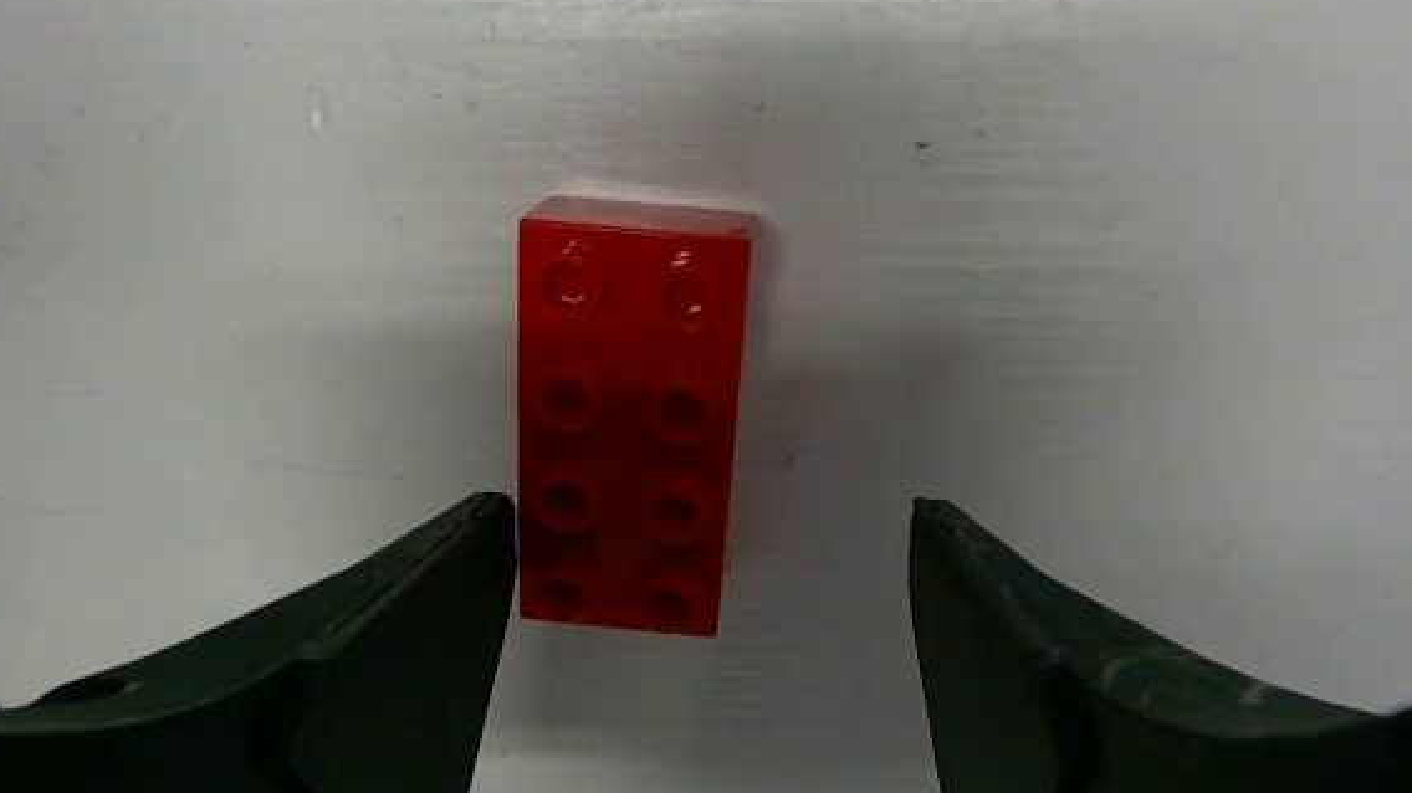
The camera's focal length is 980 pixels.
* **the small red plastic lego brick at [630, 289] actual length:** 6.4 centimeters
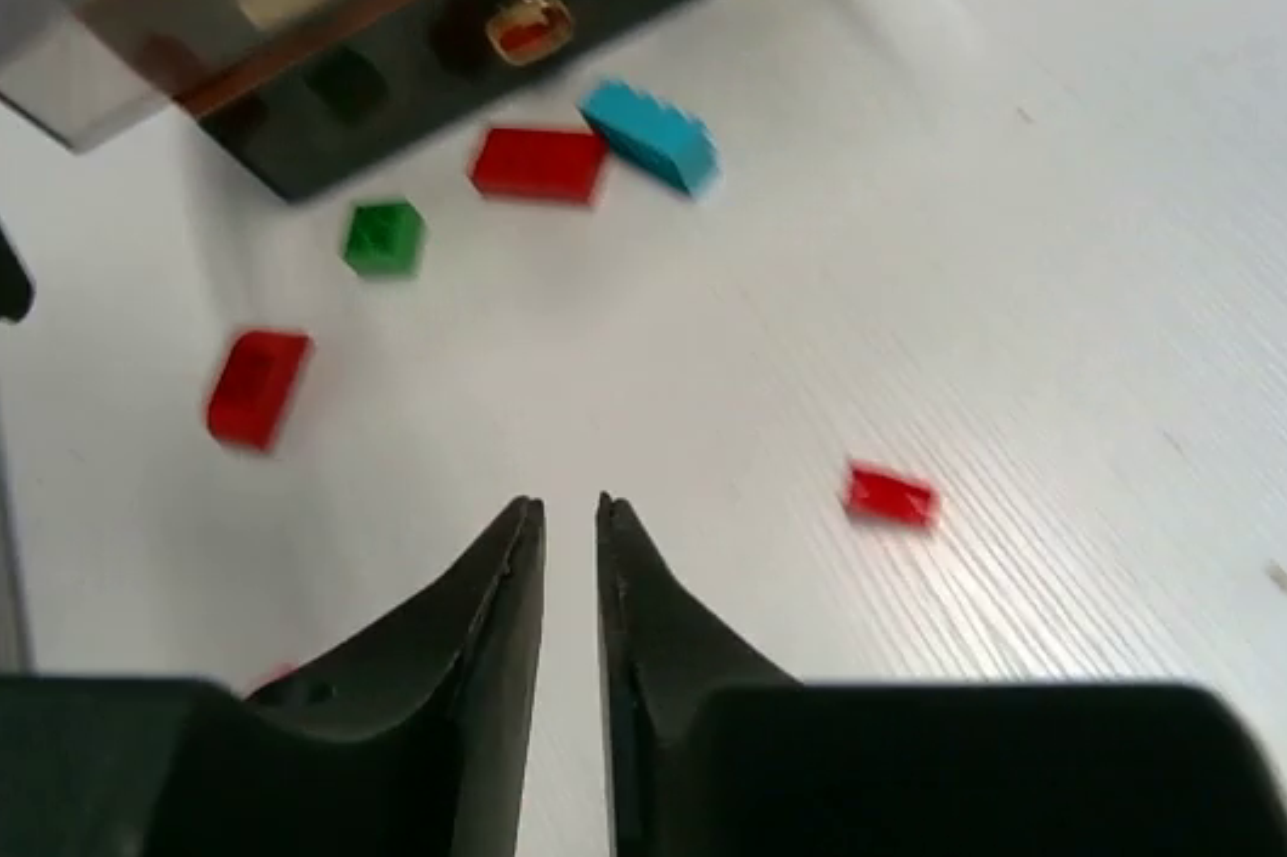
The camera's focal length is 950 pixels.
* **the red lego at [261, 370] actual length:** 6.0 centimeters
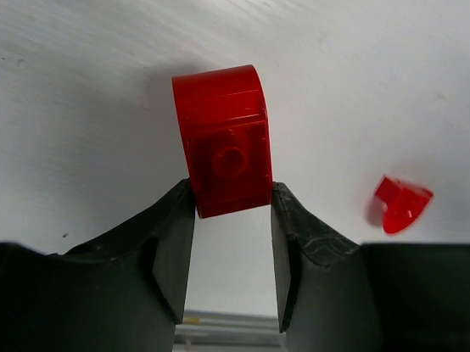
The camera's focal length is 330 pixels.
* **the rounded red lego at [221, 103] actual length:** 5.6 centimeters
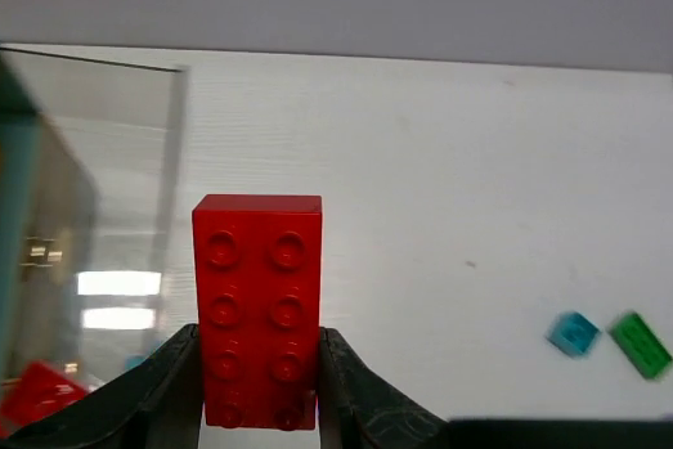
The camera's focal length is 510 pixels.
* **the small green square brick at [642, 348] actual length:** 6.6 centimeters
